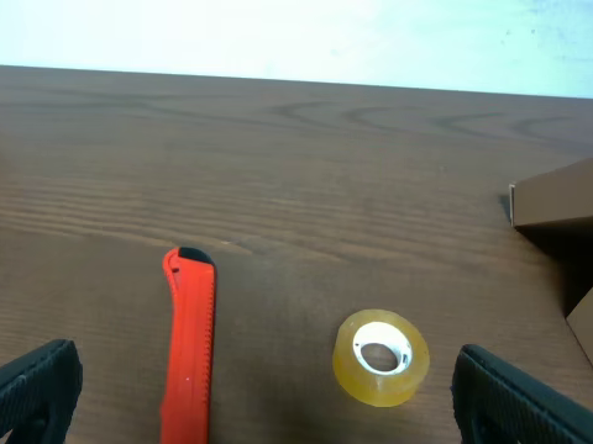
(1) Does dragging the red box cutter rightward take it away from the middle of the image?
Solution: no
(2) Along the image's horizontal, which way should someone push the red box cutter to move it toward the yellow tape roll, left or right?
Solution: right
